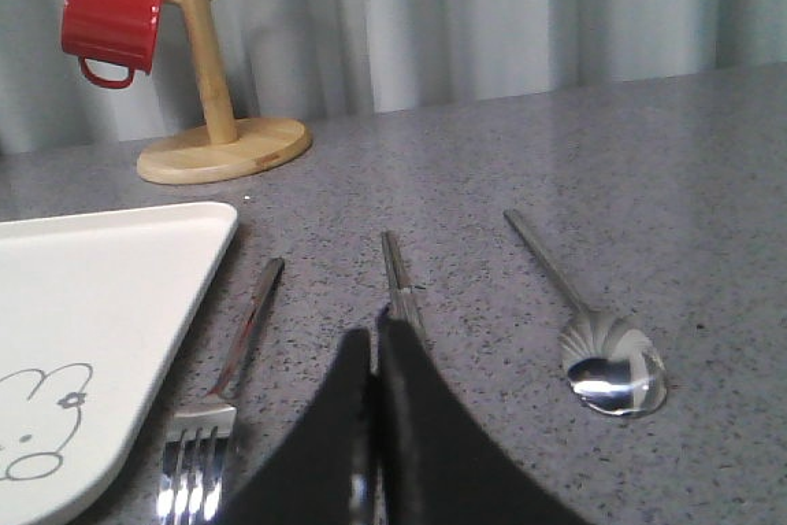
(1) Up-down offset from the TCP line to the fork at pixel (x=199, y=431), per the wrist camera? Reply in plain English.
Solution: Just 0.094 m down.
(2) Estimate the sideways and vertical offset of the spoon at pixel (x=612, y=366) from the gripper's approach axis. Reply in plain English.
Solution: Go 0.089 m to the right and 0.081 m down.
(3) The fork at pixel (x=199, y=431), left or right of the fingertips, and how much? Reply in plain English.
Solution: About 0.063 m to the left, I think.
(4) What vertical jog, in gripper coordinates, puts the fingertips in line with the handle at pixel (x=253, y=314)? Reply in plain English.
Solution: Move 0.103 m down.
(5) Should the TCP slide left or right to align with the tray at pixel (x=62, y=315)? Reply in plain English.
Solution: For the tray at pixel (x=62, y=315), it's left.
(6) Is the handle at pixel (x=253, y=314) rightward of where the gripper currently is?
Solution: nope
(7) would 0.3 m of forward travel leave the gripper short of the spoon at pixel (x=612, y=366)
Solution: nope
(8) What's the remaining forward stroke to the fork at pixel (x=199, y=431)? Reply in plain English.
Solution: 0.098 m ahead.
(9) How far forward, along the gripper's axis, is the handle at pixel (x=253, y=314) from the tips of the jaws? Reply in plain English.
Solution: I'd say 0.191 m.
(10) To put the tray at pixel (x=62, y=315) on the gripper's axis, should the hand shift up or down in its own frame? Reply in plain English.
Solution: In the tool frame, the vertical direction toward the tray at pixel (x=62, y=315) is down.
